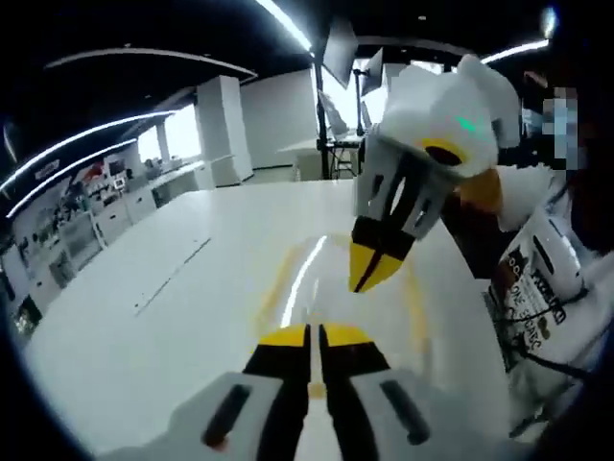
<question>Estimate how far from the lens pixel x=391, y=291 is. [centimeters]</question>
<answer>27cm</answer>
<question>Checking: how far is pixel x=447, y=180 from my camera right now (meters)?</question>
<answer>0.13m</answer>
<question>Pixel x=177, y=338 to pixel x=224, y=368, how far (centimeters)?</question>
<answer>10cm</answer>
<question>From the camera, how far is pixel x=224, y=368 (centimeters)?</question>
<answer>19cm</answer>
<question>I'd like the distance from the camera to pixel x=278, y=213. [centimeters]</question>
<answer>56cm</answer>
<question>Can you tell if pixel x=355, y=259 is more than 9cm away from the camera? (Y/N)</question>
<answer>Y</answer>
